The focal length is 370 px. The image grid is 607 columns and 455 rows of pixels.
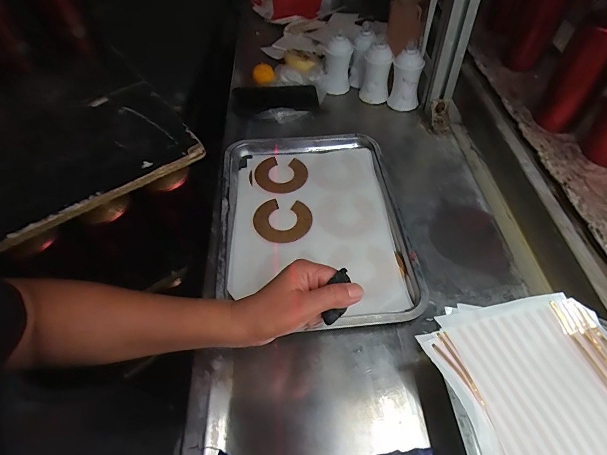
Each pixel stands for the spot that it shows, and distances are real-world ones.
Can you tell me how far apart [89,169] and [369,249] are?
1.444 ft

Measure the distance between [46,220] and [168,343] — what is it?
245 mm

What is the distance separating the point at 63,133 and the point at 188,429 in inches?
19.21

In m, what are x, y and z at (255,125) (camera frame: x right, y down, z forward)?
(-0.089, -0.192, 0.698)

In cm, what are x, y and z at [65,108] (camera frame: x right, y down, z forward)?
(-40.2, -20.2, 64.0)

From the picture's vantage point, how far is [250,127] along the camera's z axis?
2.302ft

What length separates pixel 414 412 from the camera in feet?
1.249

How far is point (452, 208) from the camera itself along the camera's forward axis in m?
0.568

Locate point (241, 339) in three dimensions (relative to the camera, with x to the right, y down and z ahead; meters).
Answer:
(-0.056, 0.103, 0.341)

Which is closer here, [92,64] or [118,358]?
[118,358]

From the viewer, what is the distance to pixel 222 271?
469mm

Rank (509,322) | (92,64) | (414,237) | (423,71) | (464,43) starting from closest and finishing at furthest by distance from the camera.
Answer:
1. (509,322)
2. (414,237)
3. (464,43)
4. (423,71)
5. (92,64)

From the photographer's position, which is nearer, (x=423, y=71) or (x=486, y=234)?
(x=486, y=234)

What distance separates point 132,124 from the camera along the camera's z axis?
588 mm

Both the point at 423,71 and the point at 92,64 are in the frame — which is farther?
the point at 92,64

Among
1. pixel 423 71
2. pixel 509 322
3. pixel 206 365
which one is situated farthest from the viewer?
pixel 423 71

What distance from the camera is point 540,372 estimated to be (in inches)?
13.93

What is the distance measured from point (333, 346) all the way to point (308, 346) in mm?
32

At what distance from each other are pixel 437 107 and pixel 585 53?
225 millimetres

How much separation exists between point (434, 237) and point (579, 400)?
0.814 ft

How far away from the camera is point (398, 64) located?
67.4 cm

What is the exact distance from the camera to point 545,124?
64.1cm

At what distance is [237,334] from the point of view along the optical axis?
1.087 ft
